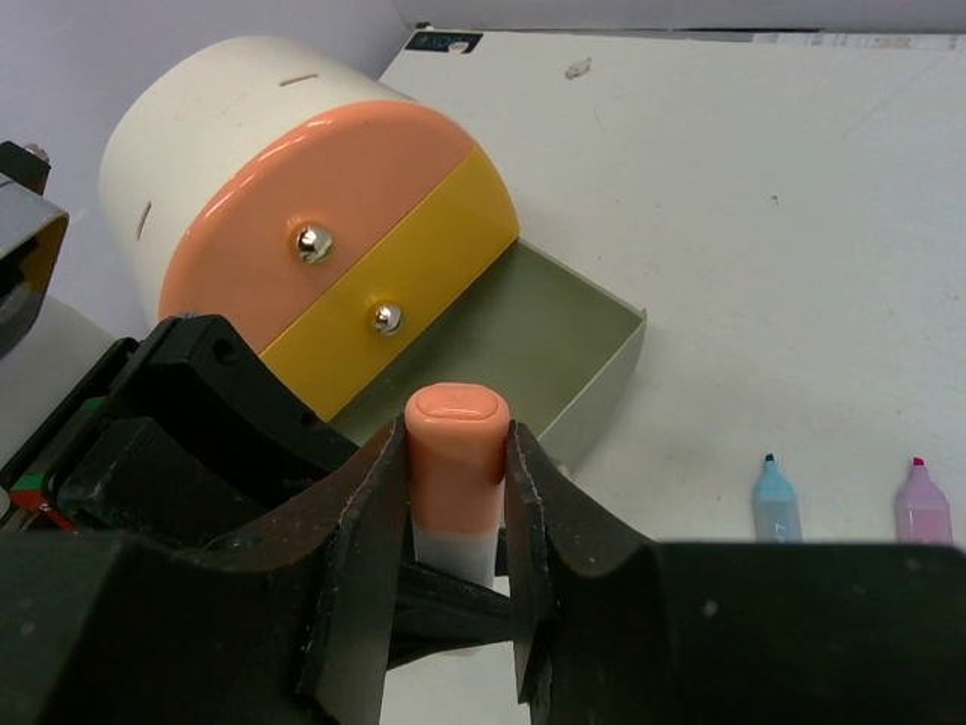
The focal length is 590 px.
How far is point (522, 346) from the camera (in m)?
0.431
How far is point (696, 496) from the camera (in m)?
0.381
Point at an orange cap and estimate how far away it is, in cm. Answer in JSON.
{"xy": [456, 410], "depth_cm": 13.1}
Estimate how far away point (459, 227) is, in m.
0.369
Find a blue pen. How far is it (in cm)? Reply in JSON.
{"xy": [778, 500], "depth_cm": 35.2}
